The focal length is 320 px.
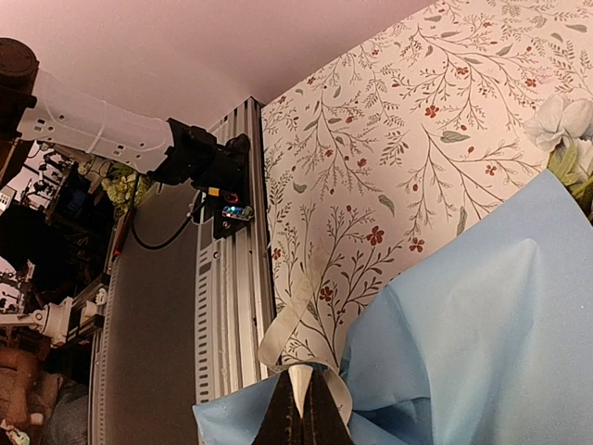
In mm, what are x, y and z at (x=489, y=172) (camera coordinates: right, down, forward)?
(182, -45, 260)

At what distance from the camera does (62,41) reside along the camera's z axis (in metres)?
0.444

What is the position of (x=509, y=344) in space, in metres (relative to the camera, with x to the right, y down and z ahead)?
(0.110, 0.064, 0.131)

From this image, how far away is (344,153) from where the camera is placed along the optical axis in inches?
15.25

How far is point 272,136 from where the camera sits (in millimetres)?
501

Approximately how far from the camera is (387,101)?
1.249 feet

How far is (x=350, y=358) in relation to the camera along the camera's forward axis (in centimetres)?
20.8

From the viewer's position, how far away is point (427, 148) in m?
0.315

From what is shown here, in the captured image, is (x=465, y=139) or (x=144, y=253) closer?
(x=465, y=139)

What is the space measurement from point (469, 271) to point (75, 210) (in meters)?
3.474

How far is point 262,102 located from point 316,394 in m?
0.639

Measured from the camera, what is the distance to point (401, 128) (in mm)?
348

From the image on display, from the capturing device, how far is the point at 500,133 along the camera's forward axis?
0.875 feet

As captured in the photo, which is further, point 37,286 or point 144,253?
point 37,286

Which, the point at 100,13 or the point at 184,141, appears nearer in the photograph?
the point at 184,141

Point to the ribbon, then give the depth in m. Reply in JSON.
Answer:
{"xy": [287, 324], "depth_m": 0.323}

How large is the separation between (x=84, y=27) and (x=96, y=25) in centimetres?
2.8

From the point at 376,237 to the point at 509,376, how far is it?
0.649 ft
